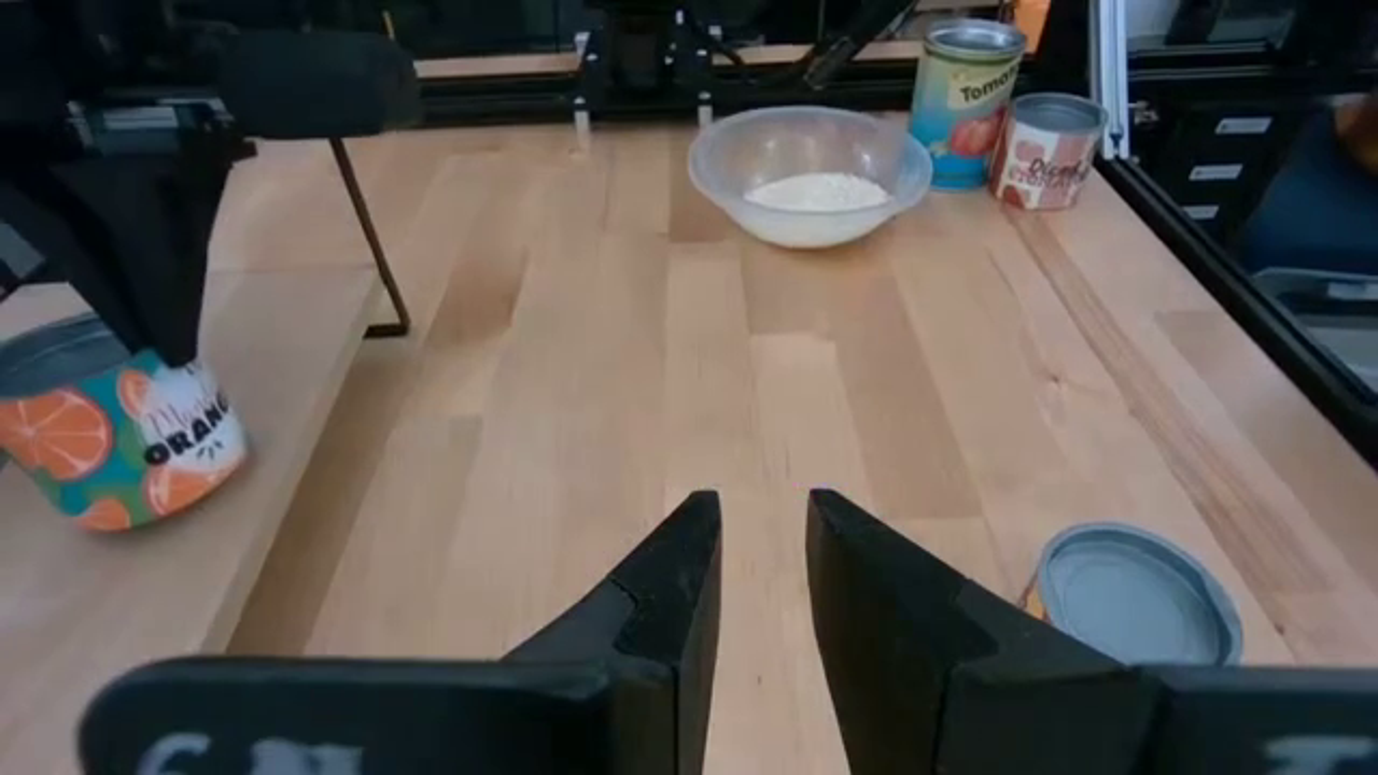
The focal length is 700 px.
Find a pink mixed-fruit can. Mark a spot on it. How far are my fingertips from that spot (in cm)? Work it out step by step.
Where the fingertips would meet: pixel (759, 517), depth ≈ 11.0 cm
Pink mixed-fruit can: pixel (1049, 138), depth ≈ 45.6 cm
Forward = object depth - fingertip depth = 45.6 - 11.0 = 34.6 cm
Right of the fingertips ≈ 22.4 cm
Down from the fingertips ≈ -18.8 cm
Total distance = √(forward² + right² + down²) = √(34.6² + 22.4² + (-18.8)²) = 45.3 cm
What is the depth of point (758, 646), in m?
0.266
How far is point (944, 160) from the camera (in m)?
0.494
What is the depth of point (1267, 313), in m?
0.399
